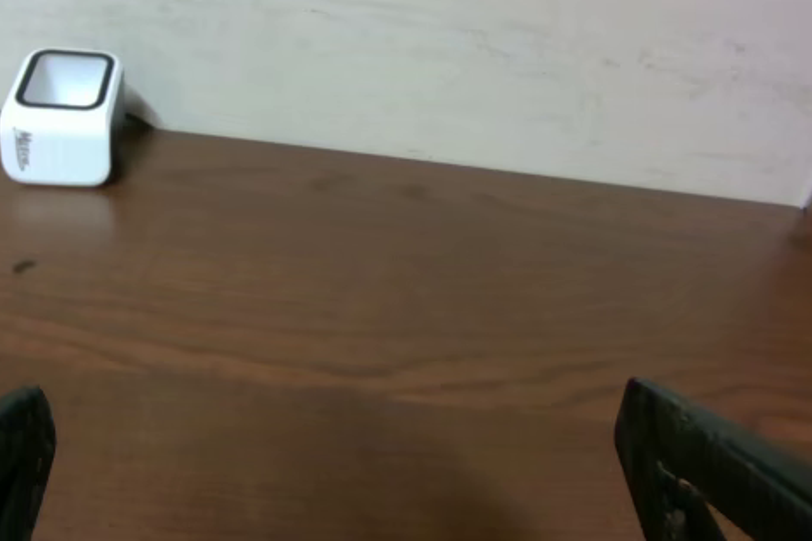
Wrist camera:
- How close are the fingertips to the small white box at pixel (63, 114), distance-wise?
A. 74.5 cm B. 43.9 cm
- B.
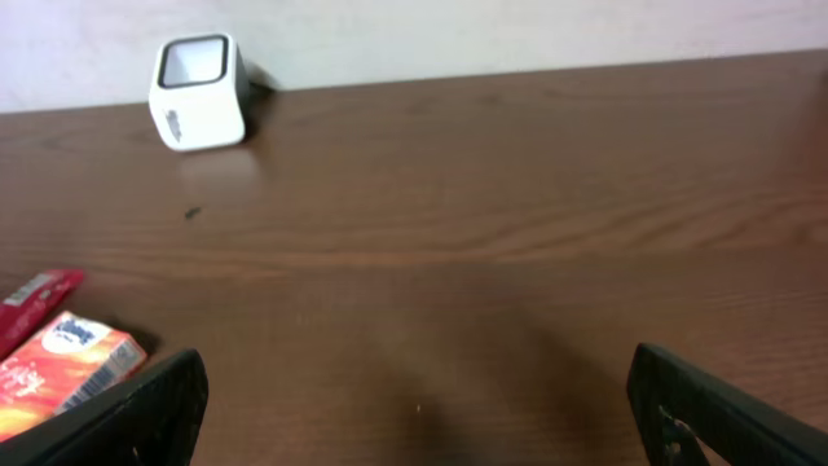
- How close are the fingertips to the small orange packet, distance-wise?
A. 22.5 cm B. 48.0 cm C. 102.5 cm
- A.
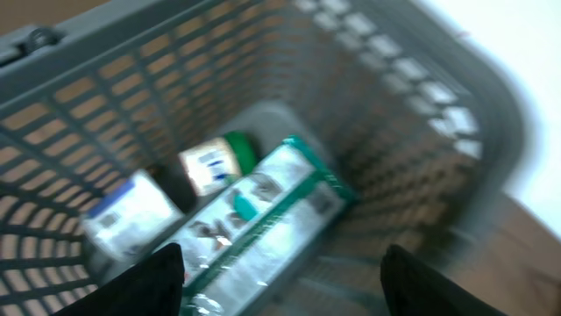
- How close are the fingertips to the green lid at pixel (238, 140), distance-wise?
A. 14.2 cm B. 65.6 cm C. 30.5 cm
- C.
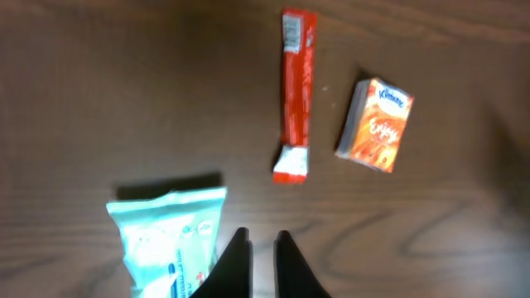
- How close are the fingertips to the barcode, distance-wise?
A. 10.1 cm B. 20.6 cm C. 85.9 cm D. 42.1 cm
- B.
